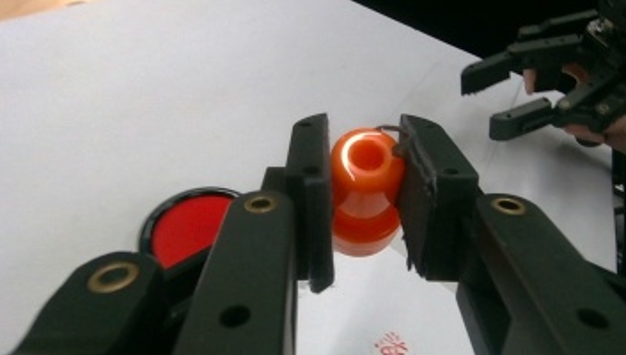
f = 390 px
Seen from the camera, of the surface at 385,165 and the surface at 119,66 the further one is the surface at 119,66.
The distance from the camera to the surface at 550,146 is 35.2 cm.
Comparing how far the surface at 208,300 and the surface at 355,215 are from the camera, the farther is the surface at 355,215.
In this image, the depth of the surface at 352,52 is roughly 40.4 cm.
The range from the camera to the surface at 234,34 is 37.9 cm.
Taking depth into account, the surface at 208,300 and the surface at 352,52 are 38.4 cm apart.
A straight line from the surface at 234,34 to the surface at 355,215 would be 32.7 cm long.
